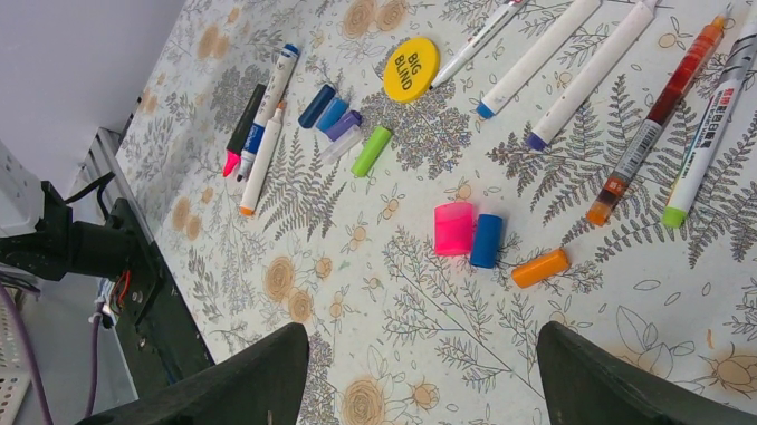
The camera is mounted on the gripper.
The remaining forward travel before the fingers are even with the pen seen at (700,50) is 15 cm.
The lateral correction needed for the pen seen at (700,50) is to the right.
Right now, the green cap seen at (382,134) is 25 cm from the gripper tips.
With respect to the fingers, the orange cap seen at (553,262) is located on the right.
